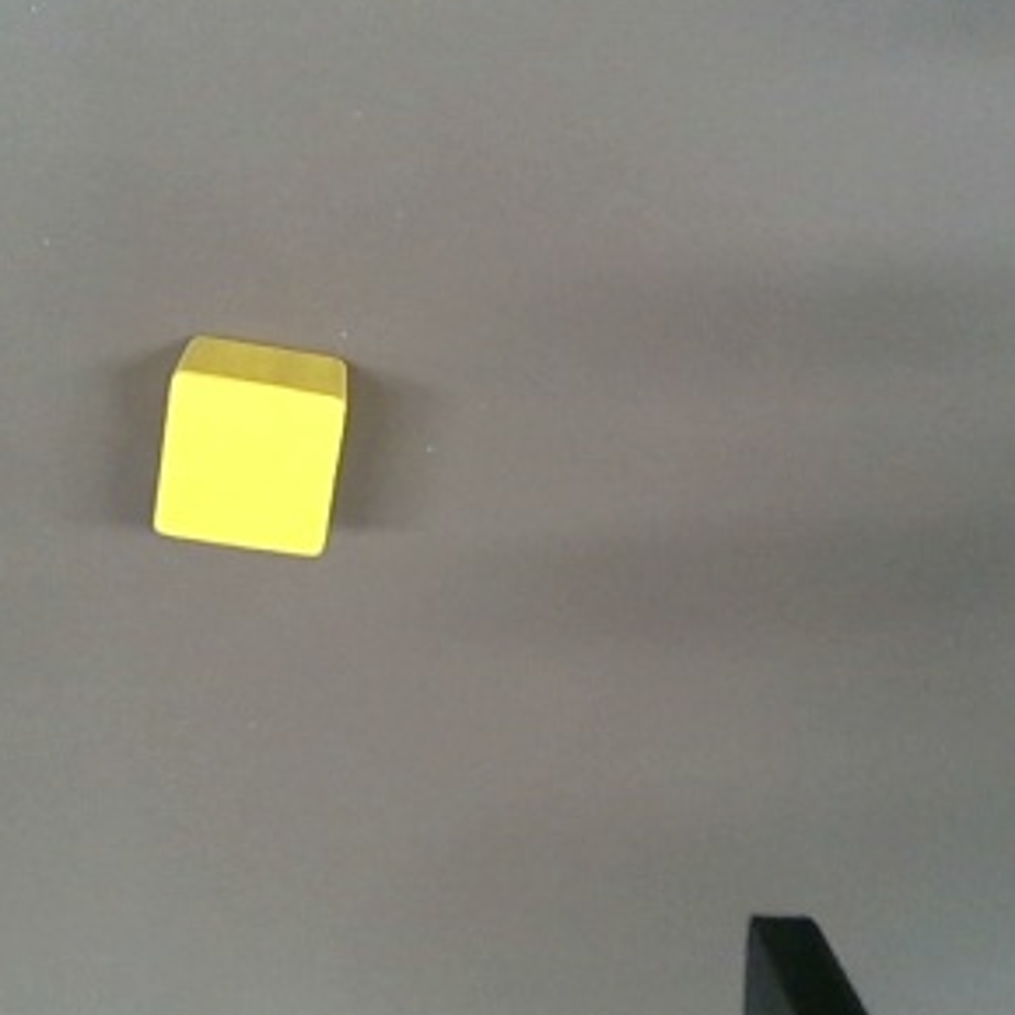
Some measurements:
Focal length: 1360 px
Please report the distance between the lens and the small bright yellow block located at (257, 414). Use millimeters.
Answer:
379 millimeters
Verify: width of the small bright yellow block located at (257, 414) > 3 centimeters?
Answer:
yep
